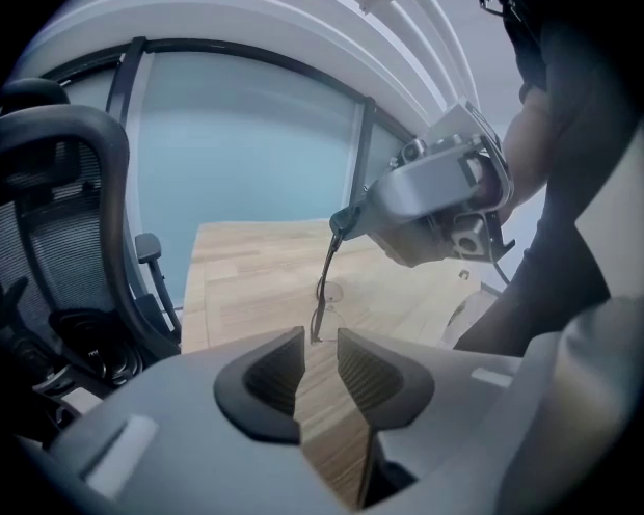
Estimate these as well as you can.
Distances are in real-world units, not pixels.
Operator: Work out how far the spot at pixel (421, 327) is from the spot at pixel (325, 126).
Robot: About 1.474 metres.
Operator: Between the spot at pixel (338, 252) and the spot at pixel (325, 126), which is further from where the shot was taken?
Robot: It's the spot at pixel (325, 126).
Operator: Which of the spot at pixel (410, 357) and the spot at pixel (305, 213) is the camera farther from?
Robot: I'd go with the spot at pixel (305, 213).
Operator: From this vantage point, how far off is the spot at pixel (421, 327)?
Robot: Roughly 0.219 metres from the viewpoint.
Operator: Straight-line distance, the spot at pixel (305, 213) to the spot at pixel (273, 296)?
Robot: I'd say 1.154 metres.
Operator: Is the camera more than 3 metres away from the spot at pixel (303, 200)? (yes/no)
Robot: no
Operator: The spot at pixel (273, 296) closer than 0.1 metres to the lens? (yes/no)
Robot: no
